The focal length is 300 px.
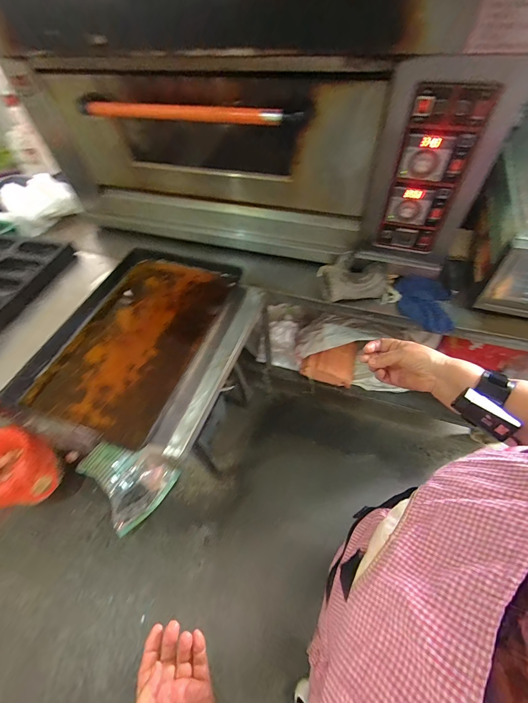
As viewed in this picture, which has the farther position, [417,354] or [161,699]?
[417,354]

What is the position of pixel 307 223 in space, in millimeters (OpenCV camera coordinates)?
(138, -403, 955)

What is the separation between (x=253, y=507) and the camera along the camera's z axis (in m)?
1.274

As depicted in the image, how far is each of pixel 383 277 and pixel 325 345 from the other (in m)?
0.383

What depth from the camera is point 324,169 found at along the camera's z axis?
2.827 feet

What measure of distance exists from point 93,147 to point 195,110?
43.6 cm

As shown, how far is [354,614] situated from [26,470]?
144.6 cm

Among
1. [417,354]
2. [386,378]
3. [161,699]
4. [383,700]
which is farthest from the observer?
[386,378]

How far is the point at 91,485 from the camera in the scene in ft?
4.281

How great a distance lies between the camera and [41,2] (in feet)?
2.245

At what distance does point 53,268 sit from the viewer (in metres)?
1.070

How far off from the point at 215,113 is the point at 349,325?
82.7 cm

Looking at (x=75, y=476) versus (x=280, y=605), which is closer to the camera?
(x=280, y=605)

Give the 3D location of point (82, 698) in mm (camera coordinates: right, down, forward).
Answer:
(-565, 1080, 940)

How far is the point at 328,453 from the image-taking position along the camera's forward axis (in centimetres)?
135.2

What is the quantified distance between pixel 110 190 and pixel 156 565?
1.373 meters

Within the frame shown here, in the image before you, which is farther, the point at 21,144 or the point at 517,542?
the point at 21,144

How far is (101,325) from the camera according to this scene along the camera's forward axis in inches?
33.38

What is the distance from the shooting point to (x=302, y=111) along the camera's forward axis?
0.690 m

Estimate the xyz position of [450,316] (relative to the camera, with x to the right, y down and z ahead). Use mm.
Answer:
(532, -99, 865)

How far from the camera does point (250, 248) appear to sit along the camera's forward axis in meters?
1.069

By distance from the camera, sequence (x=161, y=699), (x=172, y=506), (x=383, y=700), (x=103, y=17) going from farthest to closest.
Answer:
(x=172, y=506) > (x=103, y=17) > (x=161, y=699) > (x=383, y=700)

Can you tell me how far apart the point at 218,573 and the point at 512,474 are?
1217mm
